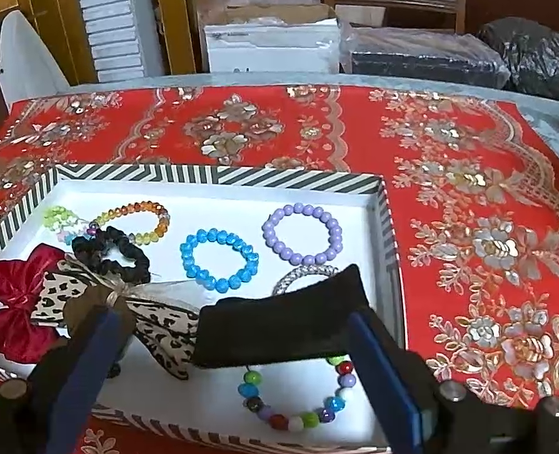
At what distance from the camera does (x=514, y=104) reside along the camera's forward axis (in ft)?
1.711

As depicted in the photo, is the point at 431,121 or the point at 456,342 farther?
the point at 431,121

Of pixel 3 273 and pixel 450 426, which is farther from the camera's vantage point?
pixel 3 273

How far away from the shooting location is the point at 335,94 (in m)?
0.536

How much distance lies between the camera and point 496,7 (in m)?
0.871

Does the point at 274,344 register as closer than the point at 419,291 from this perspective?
Yes

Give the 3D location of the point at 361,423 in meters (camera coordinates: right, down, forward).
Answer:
(0.051, 0.115, 0.201)

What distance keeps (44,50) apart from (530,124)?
1.259m

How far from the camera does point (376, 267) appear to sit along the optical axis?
0.292 metres

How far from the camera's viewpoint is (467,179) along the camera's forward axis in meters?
0.383

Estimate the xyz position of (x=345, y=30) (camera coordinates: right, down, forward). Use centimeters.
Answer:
(13.0, -35.4, 62.8)

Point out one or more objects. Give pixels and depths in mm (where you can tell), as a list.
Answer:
- black scrunchie [112,256]
- striped-rim white tray [222,176]: 342 mm
- red bow [15,309]: 229 mm

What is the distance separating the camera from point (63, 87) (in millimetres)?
1017

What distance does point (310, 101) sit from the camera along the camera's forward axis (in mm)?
526

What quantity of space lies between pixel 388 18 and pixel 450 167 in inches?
34.19

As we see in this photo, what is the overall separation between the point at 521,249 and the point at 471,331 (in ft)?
0.377

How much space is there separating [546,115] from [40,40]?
4.323ft

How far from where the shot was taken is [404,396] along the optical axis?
0.078 m
